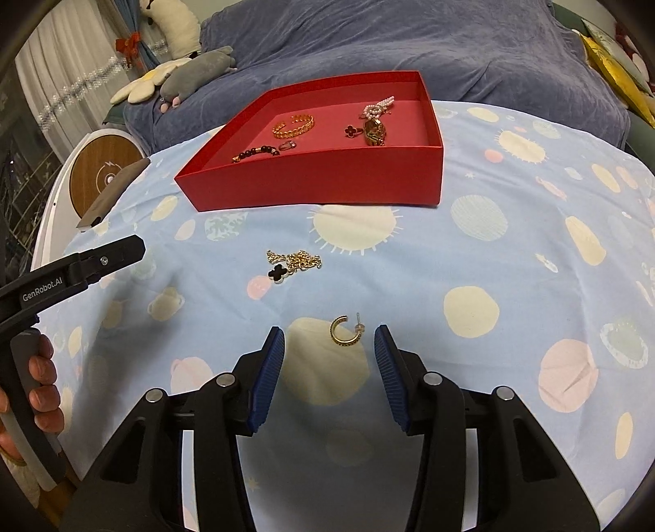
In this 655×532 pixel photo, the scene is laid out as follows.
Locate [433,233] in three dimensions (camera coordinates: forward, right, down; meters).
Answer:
(0.163, 0.073, -0.023)

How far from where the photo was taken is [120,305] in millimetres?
195

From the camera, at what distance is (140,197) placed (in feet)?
1.078

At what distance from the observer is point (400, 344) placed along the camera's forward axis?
0.126 meters

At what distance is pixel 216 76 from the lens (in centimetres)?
89.5

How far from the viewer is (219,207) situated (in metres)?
0.231

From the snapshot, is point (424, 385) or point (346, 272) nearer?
point (424, 385)

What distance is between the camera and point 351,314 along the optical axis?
0.143 meters

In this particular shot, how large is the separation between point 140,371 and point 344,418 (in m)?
0.163

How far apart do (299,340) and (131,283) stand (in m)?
0.206

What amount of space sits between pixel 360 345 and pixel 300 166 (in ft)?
0.416

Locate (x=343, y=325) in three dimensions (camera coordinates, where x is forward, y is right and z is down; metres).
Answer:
(0.140, 0.009, 0.034)

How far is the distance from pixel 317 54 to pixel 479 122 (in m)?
0.848

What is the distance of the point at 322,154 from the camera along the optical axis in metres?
0.159

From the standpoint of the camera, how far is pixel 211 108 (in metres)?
0.770

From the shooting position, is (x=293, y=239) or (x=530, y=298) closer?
(x=530, y=298)
